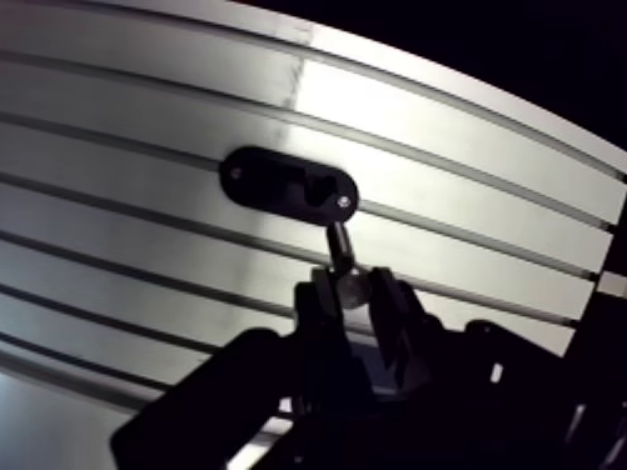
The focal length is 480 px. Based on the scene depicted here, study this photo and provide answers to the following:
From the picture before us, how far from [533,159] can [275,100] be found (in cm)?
21.9

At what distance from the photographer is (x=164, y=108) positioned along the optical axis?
0.333 metres

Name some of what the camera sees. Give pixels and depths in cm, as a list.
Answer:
- black holder (289,185): 34.5 cm
- bolt (339,256): 19.4 cm

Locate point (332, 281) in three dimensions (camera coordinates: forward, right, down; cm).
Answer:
(16.5, 0.6, 1.6)

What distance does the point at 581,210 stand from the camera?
38.9cm

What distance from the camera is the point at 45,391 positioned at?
36.9 centimetres

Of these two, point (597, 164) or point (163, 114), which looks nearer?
point (163, 114)

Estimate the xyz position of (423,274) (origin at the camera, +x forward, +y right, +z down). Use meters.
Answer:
(0.387, 0.091, 0.032)

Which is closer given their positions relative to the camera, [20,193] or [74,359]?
[20,193]

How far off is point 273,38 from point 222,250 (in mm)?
166

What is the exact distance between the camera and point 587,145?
37.5 cm

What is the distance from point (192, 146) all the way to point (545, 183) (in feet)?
0.960

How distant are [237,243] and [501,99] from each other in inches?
9.51

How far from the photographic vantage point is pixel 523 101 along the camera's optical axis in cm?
35.8

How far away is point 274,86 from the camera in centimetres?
33.8

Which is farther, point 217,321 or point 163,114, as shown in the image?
point 217,321

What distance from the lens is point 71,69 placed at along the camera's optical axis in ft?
1.047

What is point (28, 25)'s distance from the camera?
30.1 cm
